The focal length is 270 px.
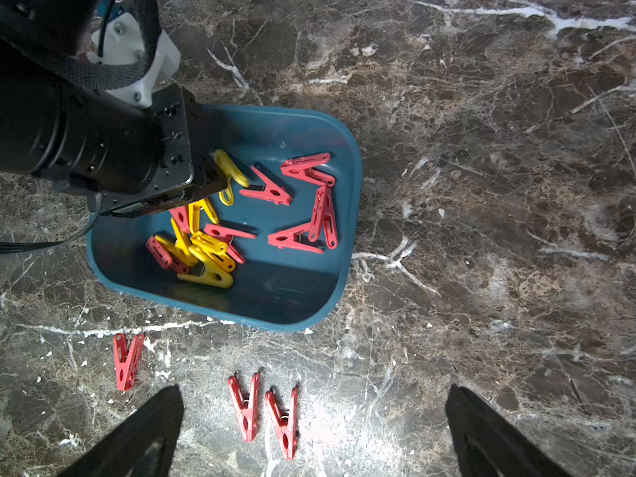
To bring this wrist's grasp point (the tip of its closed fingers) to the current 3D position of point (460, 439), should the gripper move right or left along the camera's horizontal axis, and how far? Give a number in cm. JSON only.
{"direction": "right", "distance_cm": 4.8}

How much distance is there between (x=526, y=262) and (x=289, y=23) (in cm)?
33.6

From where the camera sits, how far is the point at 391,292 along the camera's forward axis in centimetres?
25.1

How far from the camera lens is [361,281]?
258 millimetres

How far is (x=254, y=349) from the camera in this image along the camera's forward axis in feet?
0.879

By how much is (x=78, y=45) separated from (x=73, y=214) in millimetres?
306

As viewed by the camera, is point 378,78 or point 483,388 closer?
point 483,388

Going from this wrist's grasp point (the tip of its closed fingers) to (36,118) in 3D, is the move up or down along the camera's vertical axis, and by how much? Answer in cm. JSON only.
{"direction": "up", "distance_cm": 10.3}

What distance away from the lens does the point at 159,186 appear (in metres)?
0.182

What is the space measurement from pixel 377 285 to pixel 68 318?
1.206ft

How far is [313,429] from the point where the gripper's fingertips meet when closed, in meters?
0.190

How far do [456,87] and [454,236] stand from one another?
0.450 ft

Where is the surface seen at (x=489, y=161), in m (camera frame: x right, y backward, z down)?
(0.158, -0.251, -0.066)

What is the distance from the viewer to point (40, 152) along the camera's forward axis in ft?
0.410

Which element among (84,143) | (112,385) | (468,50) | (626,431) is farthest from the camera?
(112,385)

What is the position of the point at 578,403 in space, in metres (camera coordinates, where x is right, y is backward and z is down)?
(0.207, -0.213, 0.122)

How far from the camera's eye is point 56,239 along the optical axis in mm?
335

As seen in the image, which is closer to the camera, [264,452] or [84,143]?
[84,143]

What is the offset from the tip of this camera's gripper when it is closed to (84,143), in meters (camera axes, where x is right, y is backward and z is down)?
(-0.122, -0.045, -0.099)

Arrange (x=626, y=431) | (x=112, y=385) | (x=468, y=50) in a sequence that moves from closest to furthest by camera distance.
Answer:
(x=626, y=431) < (x=468, y=50) < (x=112, y=385)

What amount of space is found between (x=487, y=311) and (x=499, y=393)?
0.063m

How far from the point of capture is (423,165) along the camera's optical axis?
0.262 m

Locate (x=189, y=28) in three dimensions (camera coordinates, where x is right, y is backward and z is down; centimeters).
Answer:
(-16.2, -33.9, -24.5)

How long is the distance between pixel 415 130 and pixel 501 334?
189mm

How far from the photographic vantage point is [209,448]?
0.262m

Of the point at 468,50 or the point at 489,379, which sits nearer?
the point at 489,379

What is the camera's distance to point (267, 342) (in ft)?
0.875
